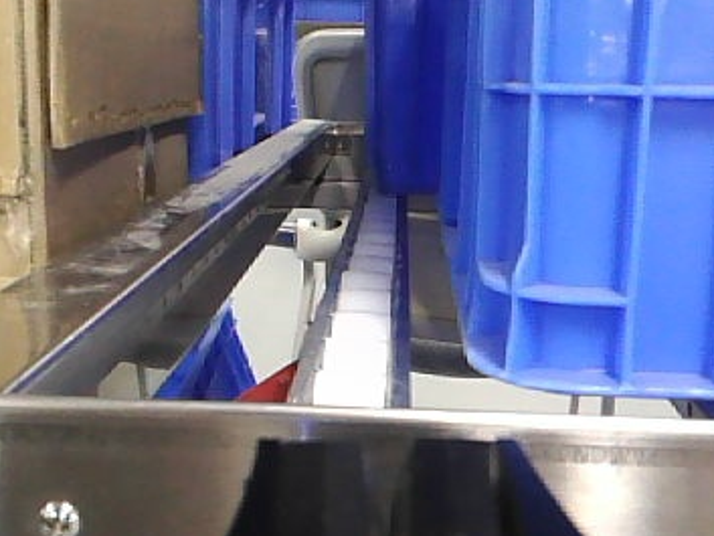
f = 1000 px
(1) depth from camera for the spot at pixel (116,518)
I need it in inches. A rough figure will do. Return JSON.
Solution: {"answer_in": 8}
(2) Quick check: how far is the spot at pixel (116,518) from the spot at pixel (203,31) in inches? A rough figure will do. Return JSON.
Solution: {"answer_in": 18}
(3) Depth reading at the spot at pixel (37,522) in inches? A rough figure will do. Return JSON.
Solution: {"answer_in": 8}
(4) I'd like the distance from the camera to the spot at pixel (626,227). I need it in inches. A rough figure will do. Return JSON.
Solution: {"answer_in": 10}
